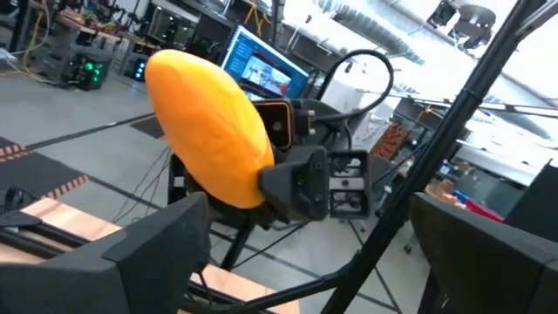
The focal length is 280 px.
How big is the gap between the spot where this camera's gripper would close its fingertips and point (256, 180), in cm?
6.8

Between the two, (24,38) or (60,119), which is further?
(24,38)

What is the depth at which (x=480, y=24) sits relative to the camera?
300.7cm

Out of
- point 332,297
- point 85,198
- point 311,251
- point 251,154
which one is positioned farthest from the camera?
point 311,251

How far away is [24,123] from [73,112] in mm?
694

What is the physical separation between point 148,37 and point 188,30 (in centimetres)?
76.4

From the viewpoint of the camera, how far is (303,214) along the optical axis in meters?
0.206

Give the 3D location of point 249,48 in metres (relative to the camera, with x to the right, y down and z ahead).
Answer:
(-0.141, -0.496, 1.256)

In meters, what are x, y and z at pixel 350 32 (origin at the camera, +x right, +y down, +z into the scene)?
(1.127, -2.081, 4.608)

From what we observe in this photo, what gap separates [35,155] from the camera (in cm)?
226.1

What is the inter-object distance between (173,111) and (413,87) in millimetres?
5134

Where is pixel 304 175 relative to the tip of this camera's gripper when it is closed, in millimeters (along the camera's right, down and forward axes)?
(8, -7, 105)

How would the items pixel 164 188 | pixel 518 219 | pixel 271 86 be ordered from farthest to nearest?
pixel 164 188
pixel 518 219
pixel 271 86

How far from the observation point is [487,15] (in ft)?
9.615

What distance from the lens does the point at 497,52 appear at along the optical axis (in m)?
0.505

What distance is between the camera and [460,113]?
52.9cm

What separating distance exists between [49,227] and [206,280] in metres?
0.377

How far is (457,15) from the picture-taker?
132.49 inches

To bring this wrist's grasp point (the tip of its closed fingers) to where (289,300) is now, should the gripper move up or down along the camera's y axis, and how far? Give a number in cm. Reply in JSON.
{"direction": "down", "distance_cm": 29.6}

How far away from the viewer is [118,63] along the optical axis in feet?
16.989

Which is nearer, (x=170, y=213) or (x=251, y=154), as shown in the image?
(x=170, y=213)

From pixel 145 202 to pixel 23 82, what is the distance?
249.0cm

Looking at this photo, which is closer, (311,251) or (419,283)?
(311,251)

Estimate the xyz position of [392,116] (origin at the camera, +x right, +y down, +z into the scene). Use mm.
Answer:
(1988, -771, 5023)

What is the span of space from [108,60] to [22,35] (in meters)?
0.967

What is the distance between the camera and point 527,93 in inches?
149.67

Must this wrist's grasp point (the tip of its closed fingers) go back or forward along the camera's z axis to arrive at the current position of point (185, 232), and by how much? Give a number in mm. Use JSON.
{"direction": "back", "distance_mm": 21}
